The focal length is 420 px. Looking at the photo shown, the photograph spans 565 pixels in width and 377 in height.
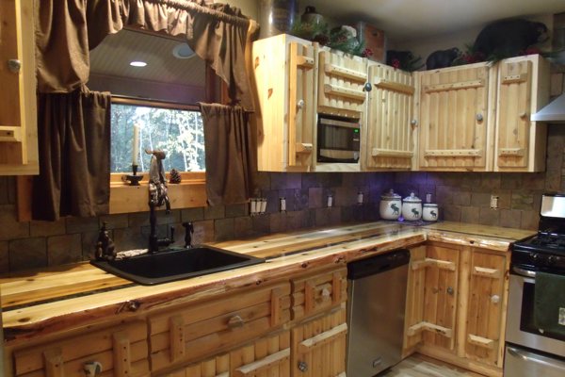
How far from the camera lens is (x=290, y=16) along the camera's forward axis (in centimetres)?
264

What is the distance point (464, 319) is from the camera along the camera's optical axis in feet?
9.70

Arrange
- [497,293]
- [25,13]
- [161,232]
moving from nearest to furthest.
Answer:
[25,13] < [161,232] < [497,293]

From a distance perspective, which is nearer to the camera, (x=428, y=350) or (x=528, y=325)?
(x=528, y=325)

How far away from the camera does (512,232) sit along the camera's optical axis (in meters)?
3.15

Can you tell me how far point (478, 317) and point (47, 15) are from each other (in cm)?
309

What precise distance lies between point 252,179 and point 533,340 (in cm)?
206

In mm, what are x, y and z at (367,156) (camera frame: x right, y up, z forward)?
(635, 235, 3100)

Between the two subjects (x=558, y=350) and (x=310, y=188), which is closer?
(x=558, y=350)

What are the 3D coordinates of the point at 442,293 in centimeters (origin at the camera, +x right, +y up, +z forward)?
(118, -77, 306)

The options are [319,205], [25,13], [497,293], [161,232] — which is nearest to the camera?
[25,13]

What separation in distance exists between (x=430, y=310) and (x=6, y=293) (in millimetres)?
2711

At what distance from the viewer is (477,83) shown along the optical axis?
3176mm

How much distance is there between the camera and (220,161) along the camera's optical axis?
2504 mm

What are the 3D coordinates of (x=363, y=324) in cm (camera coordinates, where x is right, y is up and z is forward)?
(50, -85, 259)

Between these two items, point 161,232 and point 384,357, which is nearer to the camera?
point 161,232

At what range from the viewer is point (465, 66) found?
3.25m

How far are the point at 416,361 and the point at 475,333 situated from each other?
1.64 feet

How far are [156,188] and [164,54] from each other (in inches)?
32.0

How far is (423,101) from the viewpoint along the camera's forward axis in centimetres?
348

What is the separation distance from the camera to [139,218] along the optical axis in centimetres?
227

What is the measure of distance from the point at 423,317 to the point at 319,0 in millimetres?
2453

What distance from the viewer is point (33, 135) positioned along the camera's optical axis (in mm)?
1540
